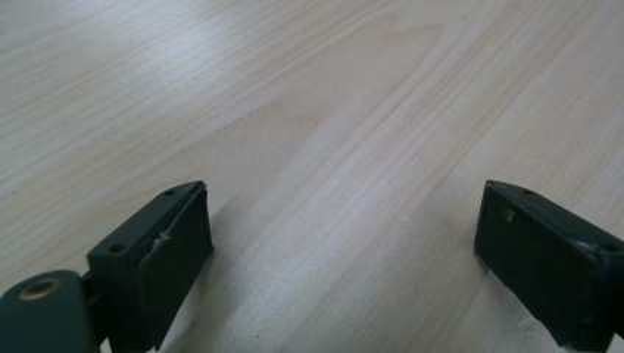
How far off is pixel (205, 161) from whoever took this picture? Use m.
0.124 meters
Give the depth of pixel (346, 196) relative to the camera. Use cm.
11.7 centimeters
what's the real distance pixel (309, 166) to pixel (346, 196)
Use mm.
18 millimeters
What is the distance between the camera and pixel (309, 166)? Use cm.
12.3 centimeters
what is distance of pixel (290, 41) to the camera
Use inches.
6.0 inches
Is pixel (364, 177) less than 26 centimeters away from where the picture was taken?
Yes
